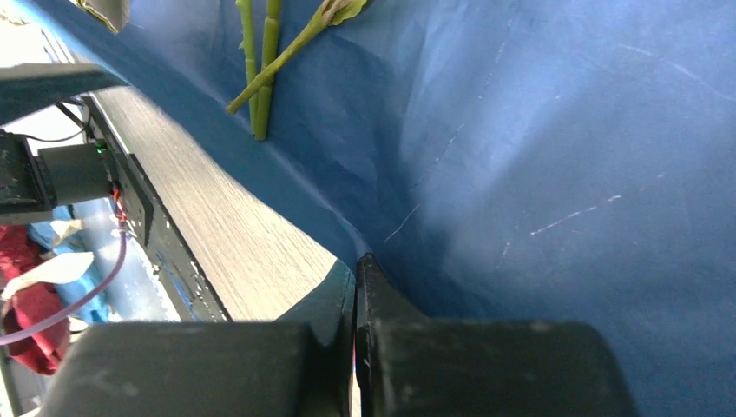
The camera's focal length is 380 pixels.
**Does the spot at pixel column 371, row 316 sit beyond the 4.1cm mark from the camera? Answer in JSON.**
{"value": true}

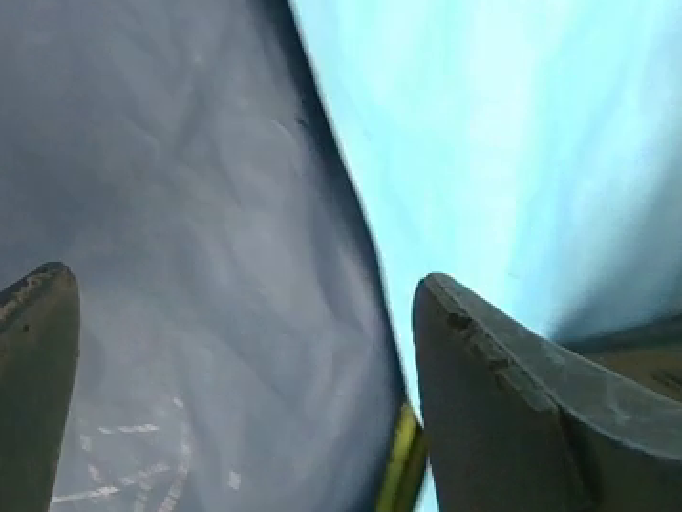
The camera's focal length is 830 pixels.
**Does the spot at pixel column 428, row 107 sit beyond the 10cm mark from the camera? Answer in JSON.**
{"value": true}

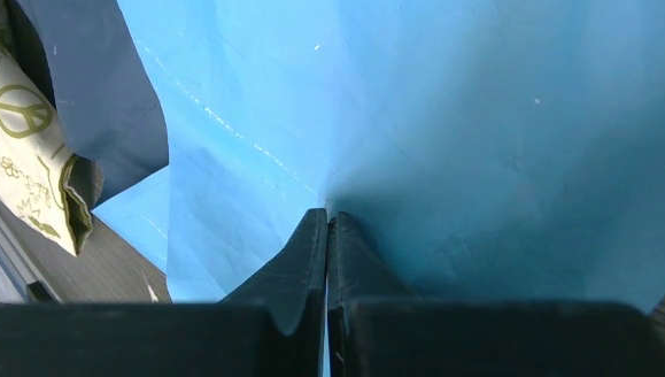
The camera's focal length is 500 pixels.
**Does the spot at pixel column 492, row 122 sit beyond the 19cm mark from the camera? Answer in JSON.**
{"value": false}

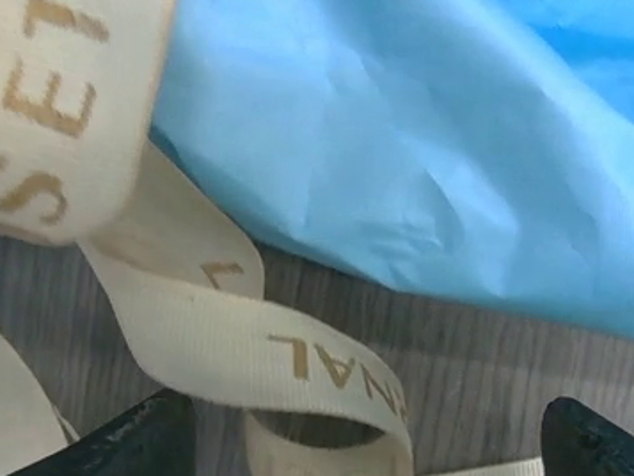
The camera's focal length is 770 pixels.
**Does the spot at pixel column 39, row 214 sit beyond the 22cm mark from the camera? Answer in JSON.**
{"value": false}

